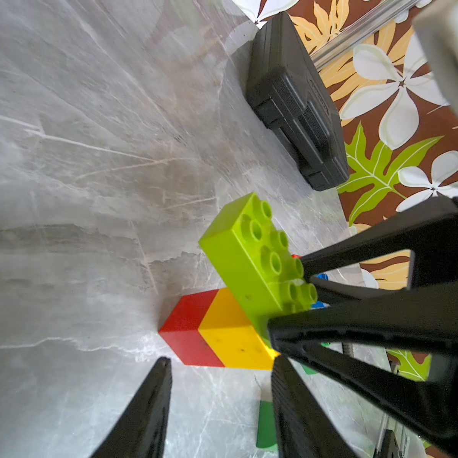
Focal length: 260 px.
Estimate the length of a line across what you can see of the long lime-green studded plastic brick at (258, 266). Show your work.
Real size ≈ 3.3 cm
Opposite edges: (228, 287), (287, 247)
Size in pixels = sqrt((287 - 228)^2 + (287 - 247)^2) = 71 px
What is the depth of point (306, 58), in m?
0.432
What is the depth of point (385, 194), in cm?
60.8
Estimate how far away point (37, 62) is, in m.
0.157
